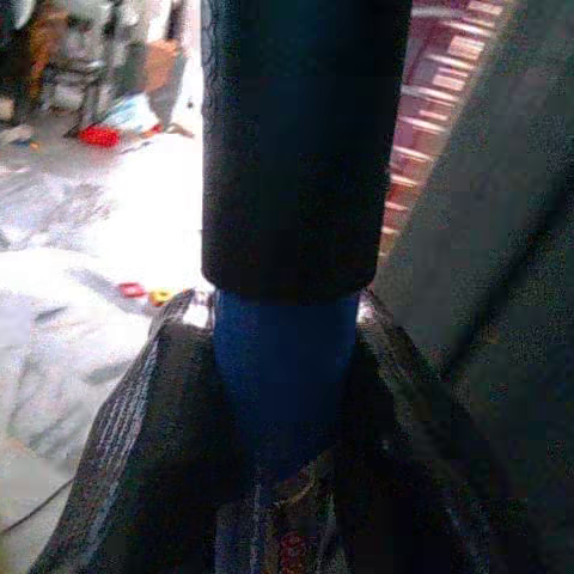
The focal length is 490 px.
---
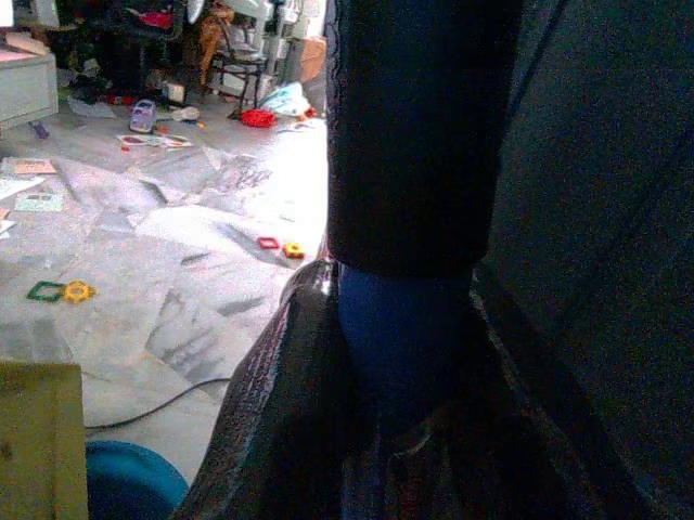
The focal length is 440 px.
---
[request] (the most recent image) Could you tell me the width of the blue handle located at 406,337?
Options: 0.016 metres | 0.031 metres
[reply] 0.016 metres
